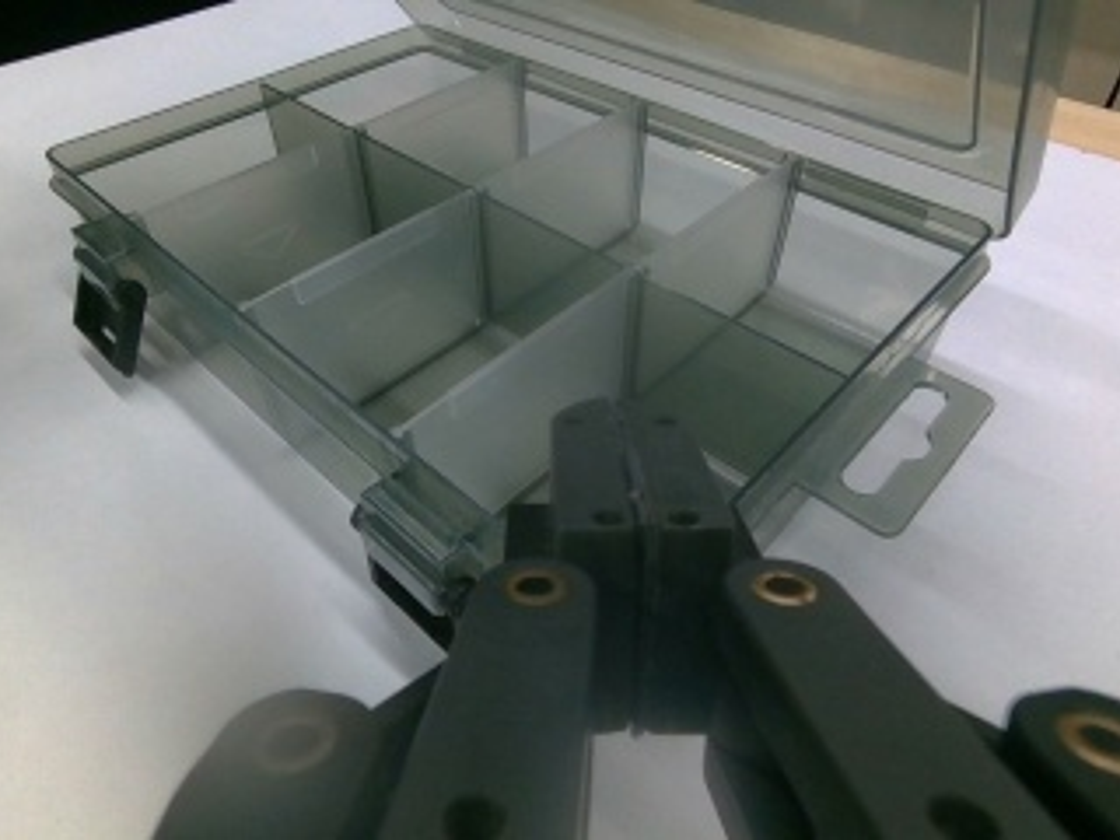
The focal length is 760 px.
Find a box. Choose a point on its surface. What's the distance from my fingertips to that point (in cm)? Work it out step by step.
Where the fingertips would meet: at (605, 463), depth ≈ 11.2 cm
Box: at (558, 201), depth ≈ 20.0 cm
Forward = object depth − fingertip depth = 20.0 − 11.2 = 8.8 cm
Right of the fingertips ≈ -0.5 cm
Down from the fingertips ≈ -6.4 cm
Straight-line distance = √(forward² + right² + down²) = √(8.8² + (-0.5)² + (-6.4)²) = 10.9 cm
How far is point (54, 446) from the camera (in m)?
0.178
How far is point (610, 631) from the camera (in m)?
0.076
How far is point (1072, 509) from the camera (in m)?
0.160
